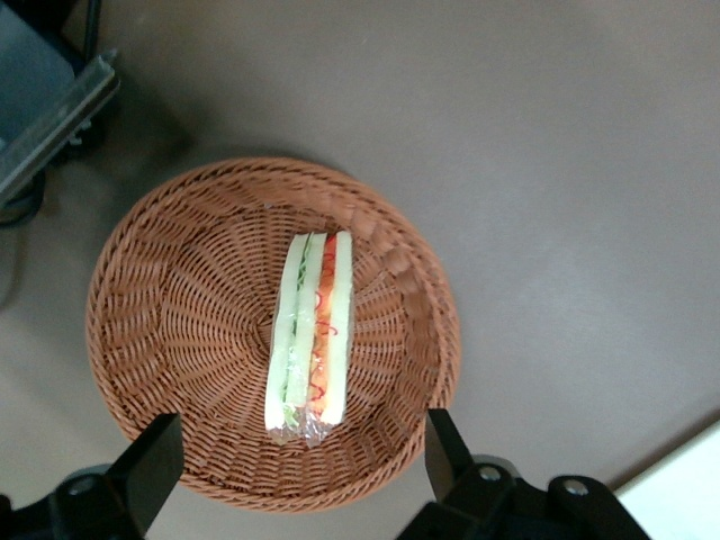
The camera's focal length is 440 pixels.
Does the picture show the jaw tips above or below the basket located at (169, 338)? below
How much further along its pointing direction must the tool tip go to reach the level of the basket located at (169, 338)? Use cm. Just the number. 21.6
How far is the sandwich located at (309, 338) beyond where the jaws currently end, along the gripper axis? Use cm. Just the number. 12.4
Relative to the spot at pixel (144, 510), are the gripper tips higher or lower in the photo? higher
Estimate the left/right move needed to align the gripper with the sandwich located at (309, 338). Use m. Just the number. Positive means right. -0.022
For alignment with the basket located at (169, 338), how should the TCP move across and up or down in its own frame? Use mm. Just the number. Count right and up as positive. (-157, -38)
